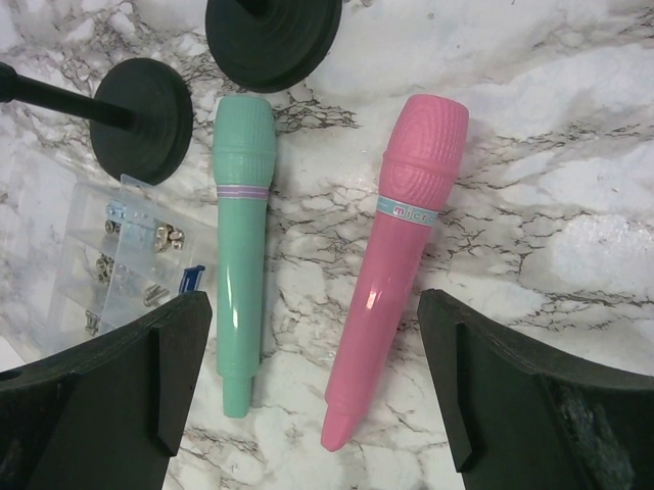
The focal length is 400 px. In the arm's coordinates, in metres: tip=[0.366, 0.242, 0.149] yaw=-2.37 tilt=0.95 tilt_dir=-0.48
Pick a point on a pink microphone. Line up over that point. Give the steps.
Pink microphone: at (393, 255)
Going straight down, the gripper lands at: (385, 281)
Offset right in the image: about 0.005 m
Offset up in the image: about 0.016 m
Image right, in the arm's axes = (cos(yaw), sin(yaw)) = (cos(-2.37), sin(-2.37)) = (-0.717, -0.697)
Image up, in the arm's axes = (-sin(yaw), cos(yaw)) = (0.697, -0.717)
Move = offset right * image right + offset up * image up = 0.005 * (-0.717, -0.697) + 0.016 * (0.697, -0.717) = (0.008, -0.015) m
Goal = tip + move = (0.366, 0.242) + (0.008, -0.015) = (0.374, 0.227) m
Length of the move = sqrt(0.008^2 + (-0.015)^2) = 0.017 m
Lined up to begin with (within 0.02 m)? 0.017 < 0.02, so yes
